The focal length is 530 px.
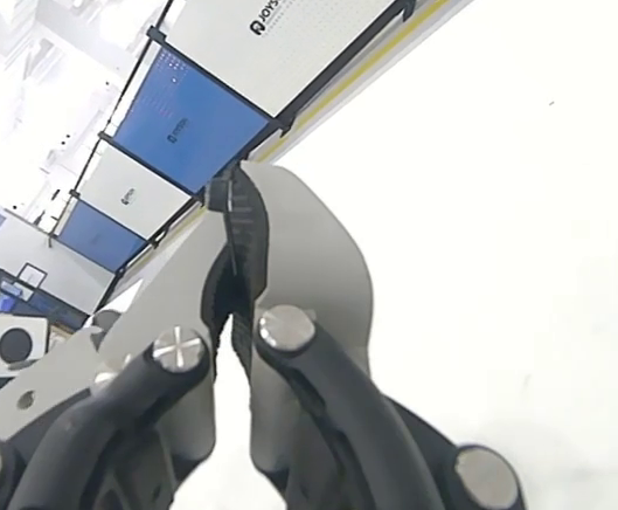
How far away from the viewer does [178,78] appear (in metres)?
2.945

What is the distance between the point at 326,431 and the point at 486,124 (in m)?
0.338

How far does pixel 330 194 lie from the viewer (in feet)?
1.778

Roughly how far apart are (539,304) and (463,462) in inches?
7.97

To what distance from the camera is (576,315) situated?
0.242 meters

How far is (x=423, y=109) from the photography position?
1.530ft

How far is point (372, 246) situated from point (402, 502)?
352 millimetres

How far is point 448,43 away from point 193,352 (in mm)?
489

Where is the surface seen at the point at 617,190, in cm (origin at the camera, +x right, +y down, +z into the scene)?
(14.5, -3.3, 25.5)

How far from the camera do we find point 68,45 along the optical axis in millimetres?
5106

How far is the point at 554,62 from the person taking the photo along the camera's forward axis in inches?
13.55

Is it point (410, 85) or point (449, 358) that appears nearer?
point (449, 358)

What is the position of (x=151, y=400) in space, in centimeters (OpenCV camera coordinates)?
(-2.5, 2.2, 8.2)

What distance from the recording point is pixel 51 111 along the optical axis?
526.2 centimetres

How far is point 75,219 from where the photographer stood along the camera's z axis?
438.5 centimetres

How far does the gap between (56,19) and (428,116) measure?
5.775 m

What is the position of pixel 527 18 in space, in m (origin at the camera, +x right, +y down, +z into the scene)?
(0.169, -0.187, 0.400)

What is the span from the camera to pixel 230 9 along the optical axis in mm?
2377

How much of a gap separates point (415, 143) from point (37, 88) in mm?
5872
